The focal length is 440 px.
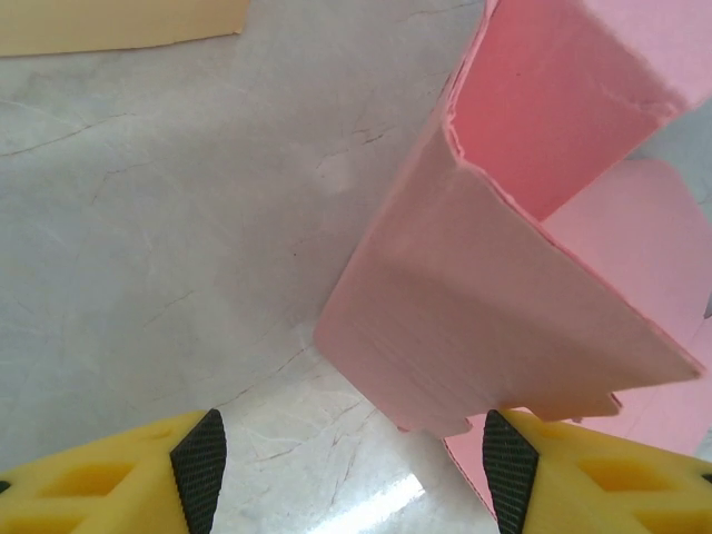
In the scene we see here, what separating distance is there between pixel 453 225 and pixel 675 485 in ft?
0.157

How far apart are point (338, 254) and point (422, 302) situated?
0.243 ft

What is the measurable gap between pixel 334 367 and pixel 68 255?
8.7 centimetres

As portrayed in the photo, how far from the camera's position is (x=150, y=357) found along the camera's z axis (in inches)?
4.94

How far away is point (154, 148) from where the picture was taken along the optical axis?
13.3 cm

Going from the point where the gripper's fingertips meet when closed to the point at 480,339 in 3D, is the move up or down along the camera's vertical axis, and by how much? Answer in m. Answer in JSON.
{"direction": "up", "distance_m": 0.022}

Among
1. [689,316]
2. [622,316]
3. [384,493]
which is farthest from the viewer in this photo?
[689,316]

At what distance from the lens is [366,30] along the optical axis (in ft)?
0.564

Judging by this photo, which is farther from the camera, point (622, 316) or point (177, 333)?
point (177, 333)

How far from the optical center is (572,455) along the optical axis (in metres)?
0.069

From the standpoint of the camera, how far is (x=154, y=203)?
5.16 inches

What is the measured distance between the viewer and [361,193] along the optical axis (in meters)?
0.162

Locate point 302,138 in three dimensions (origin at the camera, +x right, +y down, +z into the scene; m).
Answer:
(-0.017, -0.046, 0.154)

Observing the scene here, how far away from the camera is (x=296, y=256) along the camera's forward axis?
0.148 meters

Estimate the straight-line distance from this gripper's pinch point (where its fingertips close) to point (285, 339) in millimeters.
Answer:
56

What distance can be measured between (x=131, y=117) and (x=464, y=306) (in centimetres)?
11.5

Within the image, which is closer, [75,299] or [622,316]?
[622,316]

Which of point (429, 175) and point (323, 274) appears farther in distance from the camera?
point (323, 274)

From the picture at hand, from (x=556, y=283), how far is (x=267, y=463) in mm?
110

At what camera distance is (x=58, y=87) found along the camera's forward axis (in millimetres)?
124

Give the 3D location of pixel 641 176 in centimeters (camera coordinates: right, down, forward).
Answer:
(15.8, -5.0, 23.5)

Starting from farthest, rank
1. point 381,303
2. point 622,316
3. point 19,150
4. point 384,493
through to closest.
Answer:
point 384,493
point 19,150
point 381,303
point 622,316

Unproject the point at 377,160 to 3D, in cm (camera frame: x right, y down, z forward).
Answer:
(1.1, -4.1, 16.7)

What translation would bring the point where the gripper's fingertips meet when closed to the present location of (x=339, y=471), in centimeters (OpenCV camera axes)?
(-0.4, 3.3, 5.2)

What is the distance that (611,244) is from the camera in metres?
0.214

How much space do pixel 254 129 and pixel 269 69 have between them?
24 millimetres

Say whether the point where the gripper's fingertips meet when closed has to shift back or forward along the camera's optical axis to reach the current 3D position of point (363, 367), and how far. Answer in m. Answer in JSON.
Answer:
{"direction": "forward", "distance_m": 0.038}
